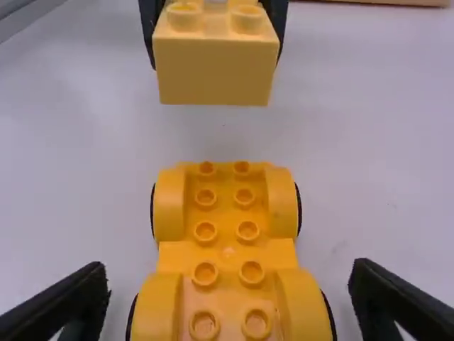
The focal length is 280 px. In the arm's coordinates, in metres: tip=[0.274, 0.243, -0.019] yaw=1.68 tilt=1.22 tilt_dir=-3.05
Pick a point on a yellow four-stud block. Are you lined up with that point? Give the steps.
Yellow four-stud block: at (214, 71)
Where the gripper would land if lowered straight down: (229, 278)
Error right in the image ≈ -0.006 m
Error up in the image ≈ 0.031 m
Image right, in the arm's axes = (cos(yaw), sin(yaw)) = (cos(1.68), sin(1.68)) = (-0.109, 0.994)
Image up, in the arm's axes = (-sin(yaw), cos(yaw)) = (-0.994, -0.109)
Move = error right · image right + error up · image up = -0.006 · (-0.109, 0.994) + 0.031 · (-0.994, -0.109) = (-0.030, -0.009) m
Target = tip + move = (0.274, 0.243) + (-0.030, -0.009) = (0.244, 0.234) m
Distance to move = √((-0.030)² + (-0.009)²) = 0.031 m
Lined up (within 0.02 m)? 0.031 ≥ 0.02, so no
